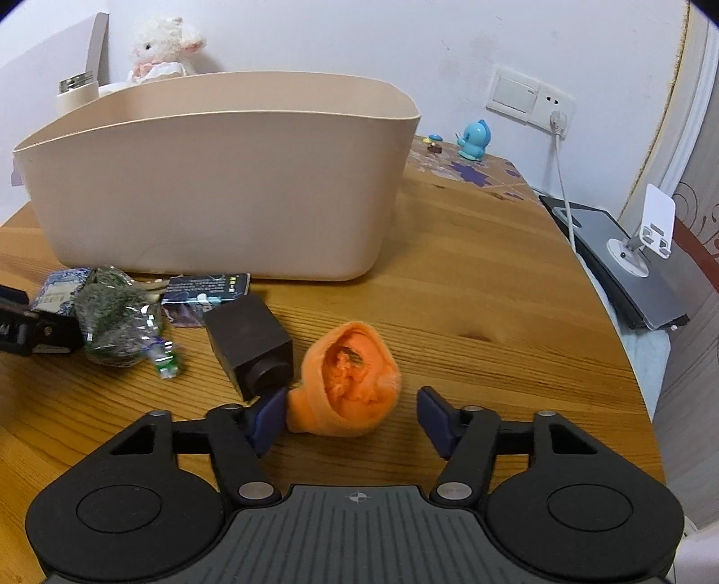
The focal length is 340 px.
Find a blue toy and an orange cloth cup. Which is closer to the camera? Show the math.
Blue toy: at (474, 142), depth ≈ 47.0 cm
Orange cloth cup: at (351, 382), depth ≈ 13.4 cm
Depths: 13.4 < 47.0
Answer: orange cloth cup
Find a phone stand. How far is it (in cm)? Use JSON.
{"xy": [629, 252], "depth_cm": 44.7}
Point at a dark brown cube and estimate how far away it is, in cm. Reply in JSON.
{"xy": [250, 344], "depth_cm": 15.0}
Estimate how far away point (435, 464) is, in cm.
15.4
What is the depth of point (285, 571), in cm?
3.7
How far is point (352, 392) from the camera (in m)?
0.133
